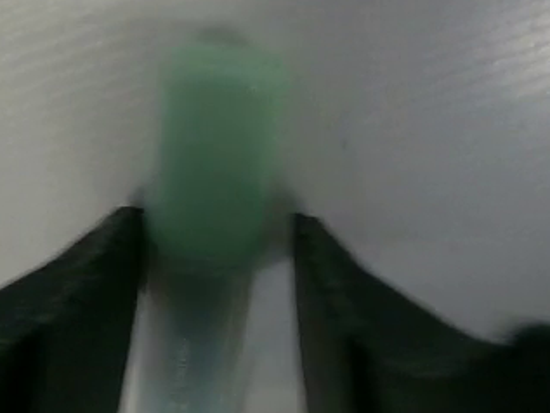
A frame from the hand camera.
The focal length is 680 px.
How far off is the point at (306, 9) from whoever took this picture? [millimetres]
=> 129 mm
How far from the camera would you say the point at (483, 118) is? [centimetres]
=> 14.2 cm
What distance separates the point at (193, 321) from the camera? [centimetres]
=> 14.8 cm
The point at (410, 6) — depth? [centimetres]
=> 13.0 cm
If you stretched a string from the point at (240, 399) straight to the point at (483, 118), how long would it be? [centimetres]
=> 9.0 cm
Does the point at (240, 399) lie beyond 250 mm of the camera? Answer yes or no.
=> no
